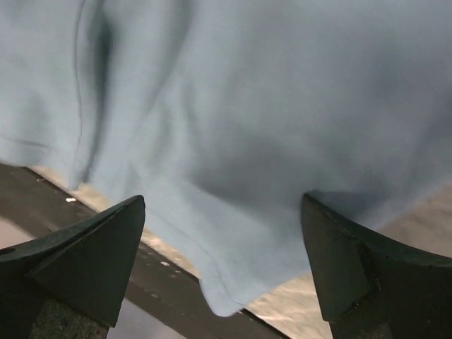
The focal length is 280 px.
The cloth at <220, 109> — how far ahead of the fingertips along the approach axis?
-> 30 millimeters.
